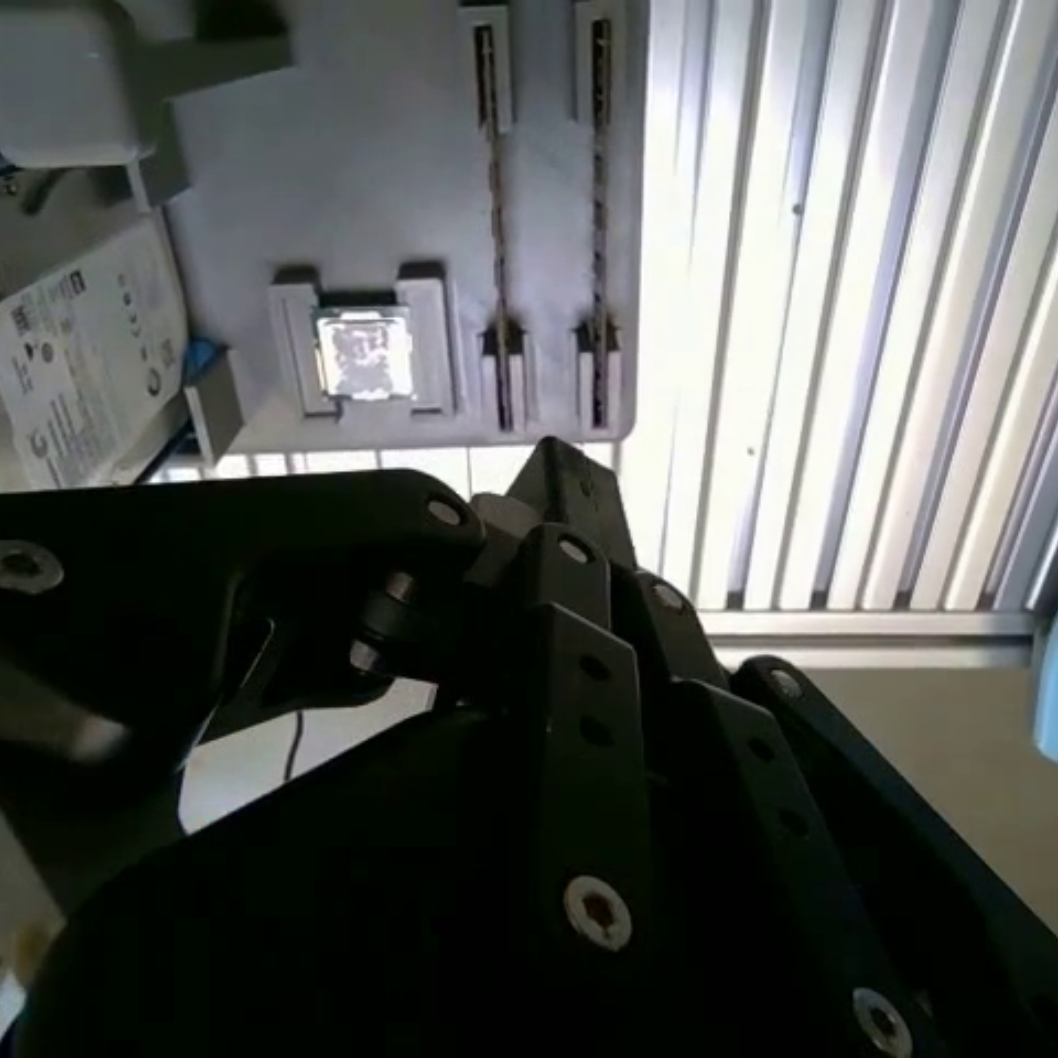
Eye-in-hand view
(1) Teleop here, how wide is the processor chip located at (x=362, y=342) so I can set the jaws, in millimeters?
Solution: My estimate is 36 millimeters.
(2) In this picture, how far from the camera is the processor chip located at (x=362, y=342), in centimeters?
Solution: Approximately 32.4 centimeters.
